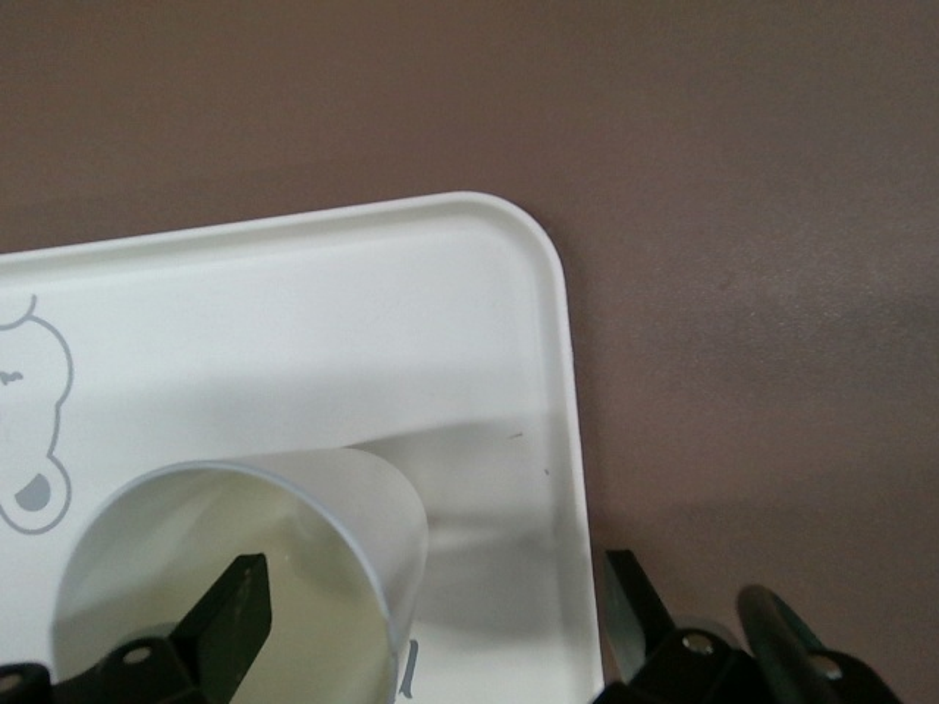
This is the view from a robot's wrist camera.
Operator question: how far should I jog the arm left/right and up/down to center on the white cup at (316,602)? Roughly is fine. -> 4 cm left; 3 cm down
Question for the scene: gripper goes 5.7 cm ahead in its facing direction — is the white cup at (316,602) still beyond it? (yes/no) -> no
